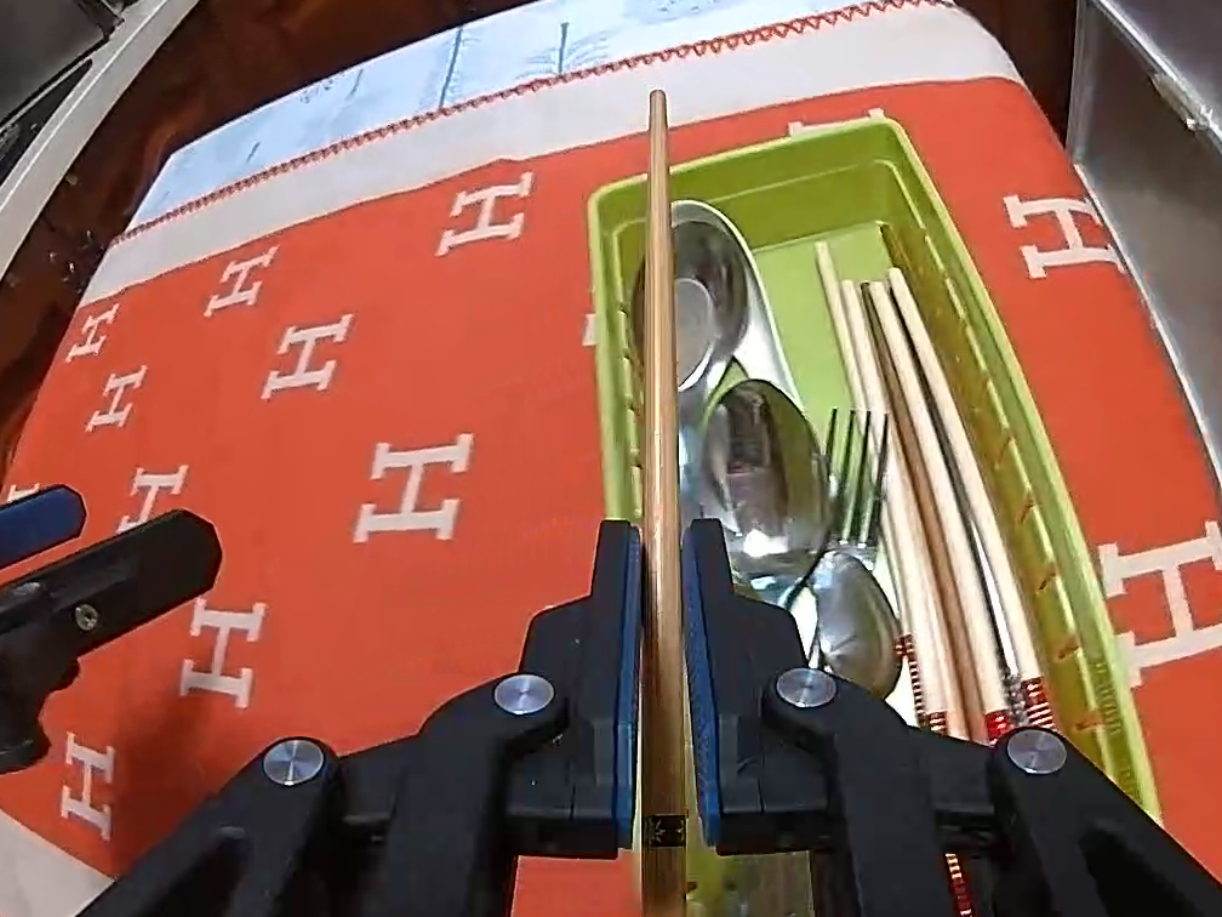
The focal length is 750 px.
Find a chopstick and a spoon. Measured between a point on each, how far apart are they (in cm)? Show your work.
Chopstick: pixel (664, 718), depth ≈ 9.7 cm
Spoon: pixel (765, 483), depth ≈ 21.2 cm
Difference in the image plane ≈ 3.4 cm
Depth difference = 21.2 − 9.7 = 11.5 cm
Total distance = √(difference in the image plane² + depth difference²) = √(3.4² + 11.5²) = 12.0 cm
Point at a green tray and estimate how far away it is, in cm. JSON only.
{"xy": [852, 187], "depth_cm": 27.3}
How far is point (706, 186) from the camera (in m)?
0.272
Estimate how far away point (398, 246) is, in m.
0.367
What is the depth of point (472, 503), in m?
0.266
